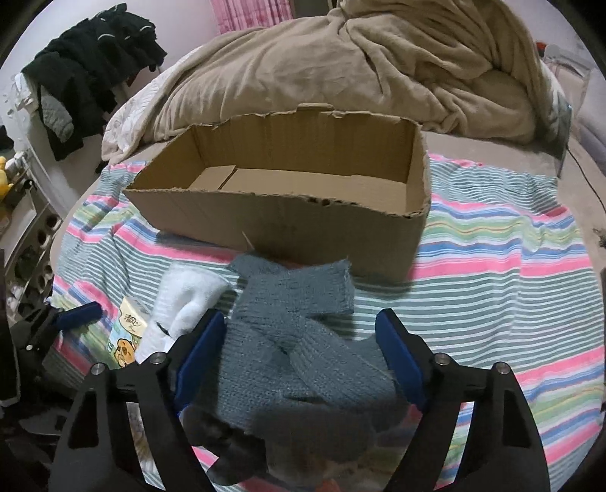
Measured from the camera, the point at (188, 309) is 0.13 m away.
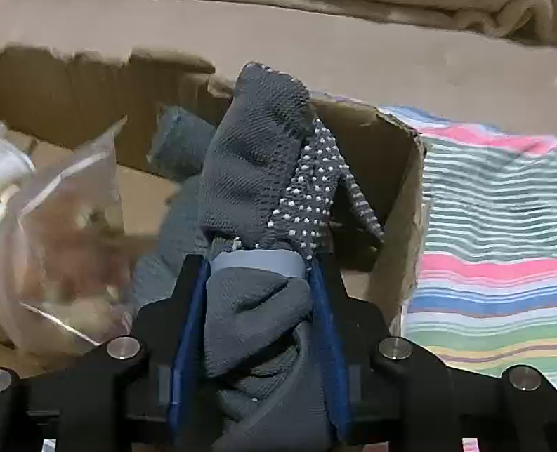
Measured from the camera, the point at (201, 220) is 0.12 m away.
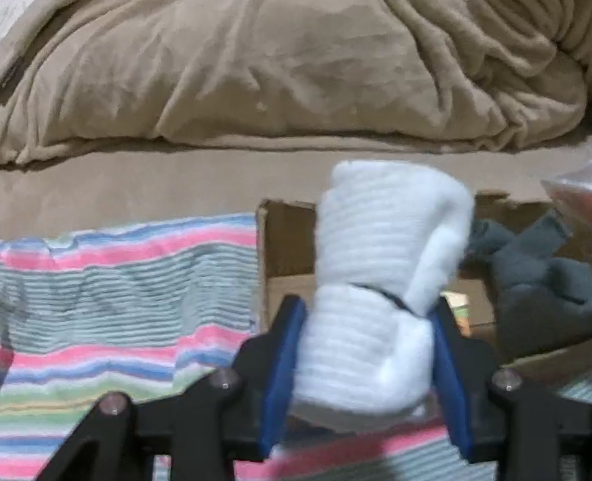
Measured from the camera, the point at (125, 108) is 0.38 m away.
